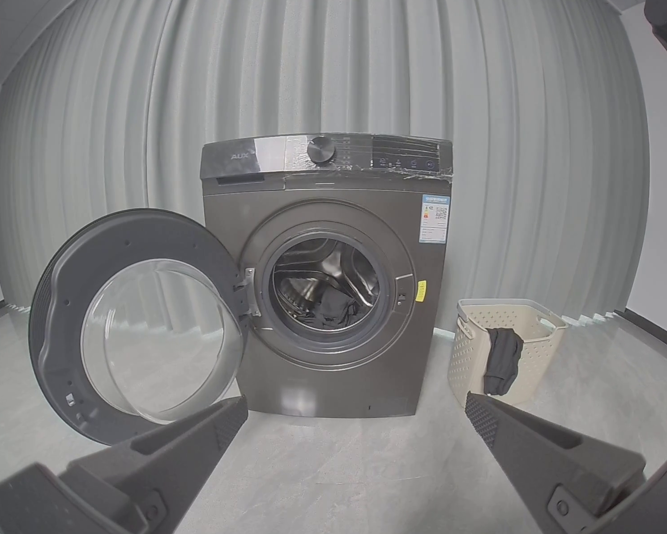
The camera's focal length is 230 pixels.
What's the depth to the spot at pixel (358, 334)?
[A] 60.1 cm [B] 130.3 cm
A
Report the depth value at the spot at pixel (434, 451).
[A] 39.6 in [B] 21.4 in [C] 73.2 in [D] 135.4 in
B
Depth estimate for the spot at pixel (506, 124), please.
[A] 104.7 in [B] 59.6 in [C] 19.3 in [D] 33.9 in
D
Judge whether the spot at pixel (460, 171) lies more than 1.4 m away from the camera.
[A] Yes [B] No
B
